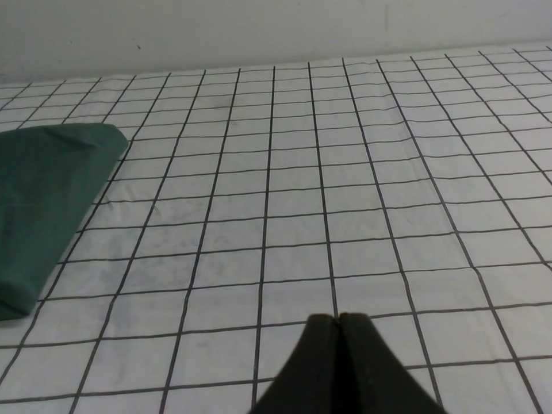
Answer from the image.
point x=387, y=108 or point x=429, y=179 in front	Point x=429, y=179
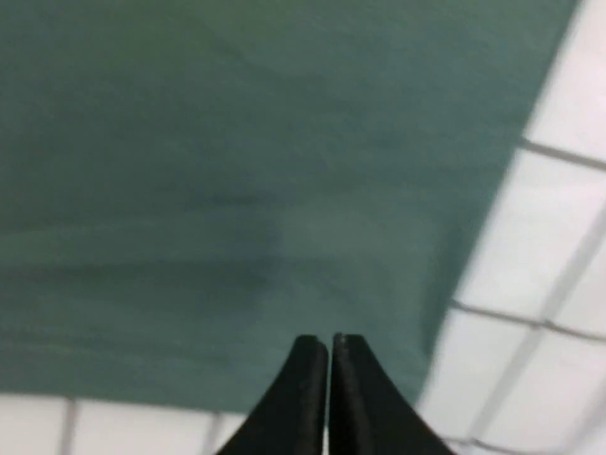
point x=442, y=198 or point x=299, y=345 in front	Point x=299, y=345
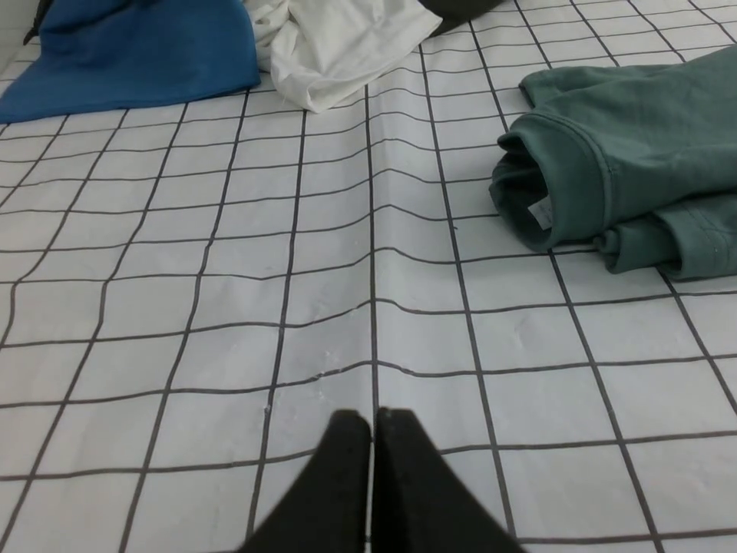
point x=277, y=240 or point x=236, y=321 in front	Point x=236, y=321
